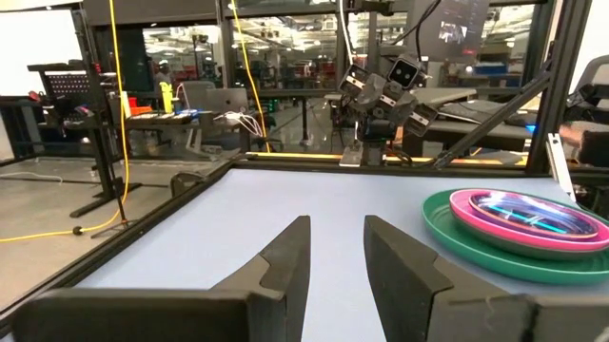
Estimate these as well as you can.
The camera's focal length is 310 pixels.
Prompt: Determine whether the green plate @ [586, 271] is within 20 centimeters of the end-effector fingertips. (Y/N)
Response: N

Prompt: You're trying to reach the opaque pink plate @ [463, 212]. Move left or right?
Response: Right

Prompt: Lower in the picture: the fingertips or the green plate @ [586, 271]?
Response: The green plate @ [586, 271]

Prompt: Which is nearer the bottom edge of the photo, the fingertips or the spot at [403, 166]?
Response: The fingertips

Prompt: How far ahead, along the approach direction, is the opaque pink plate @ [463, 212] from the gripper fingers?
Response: About 27.1 centimeters

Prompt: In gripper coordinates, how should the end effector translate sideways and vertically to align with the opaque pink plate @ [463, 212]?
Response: Right by 19.7 centimeters, down by 13.1 centimeters

